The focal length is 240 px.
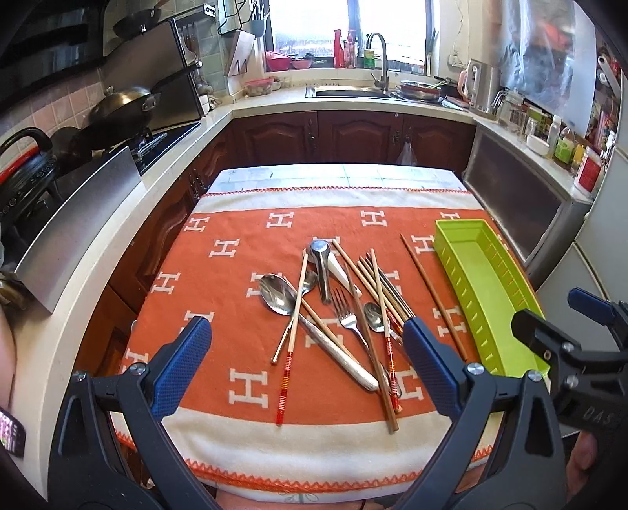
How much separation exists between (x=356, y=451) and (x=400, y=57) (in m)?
1.75

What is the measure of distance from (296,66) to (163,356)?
5.096ft

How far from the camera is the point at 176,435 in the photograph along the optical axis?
0.605 ft

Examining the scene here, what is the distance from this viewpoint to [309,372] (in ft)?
0.82

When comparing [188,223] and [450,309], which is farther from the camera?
[188,223]

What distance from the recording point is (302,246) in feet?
1.30

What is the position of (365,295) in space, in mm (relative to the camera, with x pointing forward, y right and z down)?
(324, 79, 67)

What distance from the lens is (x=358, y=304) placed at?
303 millimetres

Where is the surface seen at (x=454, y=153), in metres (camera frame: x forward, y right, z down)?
(0.947, 0.705, -0.449)

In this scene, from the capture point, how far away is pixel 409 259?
1.198 ft

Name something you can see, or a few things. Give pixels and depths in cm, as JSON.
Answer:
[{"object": "white-handled knife", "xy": [345, 361], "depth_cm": 25.1}, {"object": "kettle", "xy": [483, 84], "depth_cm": 73.6}, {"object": "orange patterned cloth", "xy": [236, 283], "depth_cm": 34.8}, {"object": "fork", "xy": [345, 314], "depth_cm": 30.3}]

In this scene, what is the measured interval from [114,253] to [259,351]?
280mm

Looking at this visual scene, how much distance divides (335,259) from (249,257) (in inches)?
5.47

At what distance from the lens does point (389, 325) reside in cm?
28.5

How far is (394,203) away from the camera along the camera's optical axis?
0.47 meters

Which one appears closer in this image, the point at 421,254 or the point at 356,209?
the point at 421,254

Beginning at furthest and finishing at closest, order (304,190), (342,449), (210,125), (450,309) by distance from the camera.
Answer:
(210,125) → (304,190) → (450,309) → (342,449)

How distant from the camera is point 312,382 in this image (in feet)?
0.79
